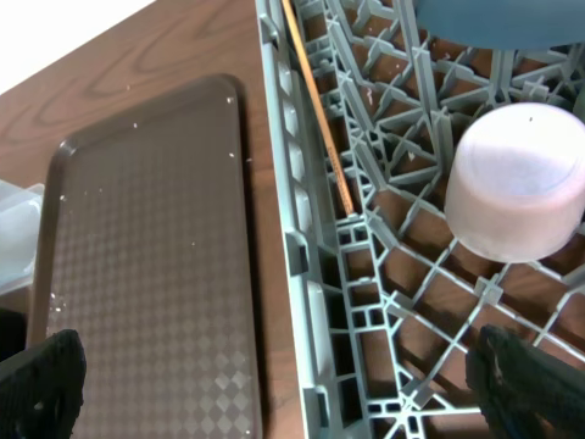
<question>What's nearer the fingertips, the pink cup at pixel column 524, row 164 or the wooden stick at pixel column 345, row 196?</question>
<answer>pink cup</answer>
